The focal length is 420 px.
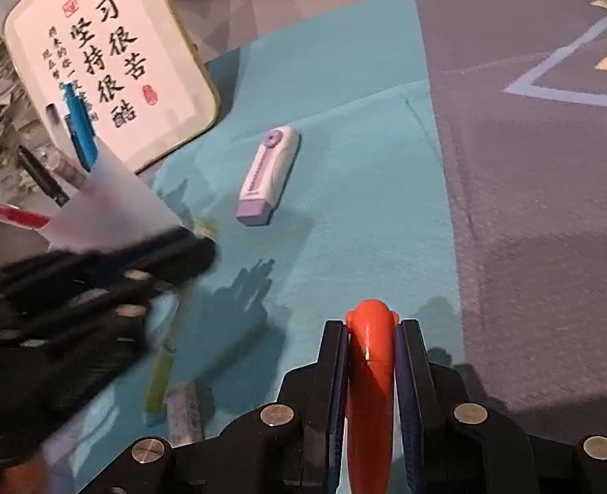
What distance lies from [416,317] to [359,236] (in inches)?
2.35

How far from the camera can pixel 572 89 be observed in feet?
0.672

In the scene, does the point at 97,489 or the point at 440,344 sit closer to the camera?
the point at 97,489

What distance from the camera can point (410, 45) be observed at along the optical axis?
0.302m

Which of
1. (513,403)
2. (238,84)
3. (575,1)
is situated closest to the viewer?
(513,403)

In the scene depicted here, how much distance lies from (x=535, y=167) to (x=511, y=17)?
6.40 inches

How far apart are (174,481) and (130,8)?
38.4cm

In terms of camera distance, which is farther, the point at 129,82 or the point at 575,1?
the point at 129,82

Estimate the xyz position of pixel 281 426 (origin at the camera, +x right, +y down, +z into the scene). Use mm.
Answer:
(-5, 35, 78)

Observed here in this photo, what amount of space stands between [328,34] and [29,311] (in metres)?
0.348

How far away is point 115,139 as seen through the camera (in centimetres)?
38.1

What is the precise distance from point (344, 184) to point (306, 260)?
5.3cm

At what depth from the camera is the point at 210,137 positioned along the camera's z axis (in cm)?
36.4

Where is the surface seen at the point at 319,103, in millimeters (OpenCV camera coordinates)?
(10, -110, 313)

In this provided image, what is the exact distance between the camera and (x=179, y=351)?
0.806 ft

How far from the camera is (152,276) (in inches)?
6.72

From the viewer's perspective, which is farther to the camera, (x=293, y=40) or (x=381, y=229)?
(x=293, y=40)

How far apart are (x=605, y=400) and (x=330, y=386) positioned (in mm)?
116

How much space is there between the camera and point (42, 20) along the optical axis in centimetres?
32.8

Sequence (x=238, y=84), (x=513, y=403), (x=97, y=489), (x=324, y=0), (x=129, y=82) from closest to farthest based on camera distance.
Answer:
(x=97, y=489)
(x=513, y=403)
(x=129, y=82)
(x=238, y=84)
(x=324, y=0)

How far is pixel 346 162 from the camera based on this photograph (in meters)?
0.262

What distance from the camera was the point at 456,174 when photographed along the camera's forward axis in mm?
217

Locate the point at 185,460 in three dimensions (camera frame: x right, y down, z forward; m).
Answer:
(-0.025, 0.042, 0.075)
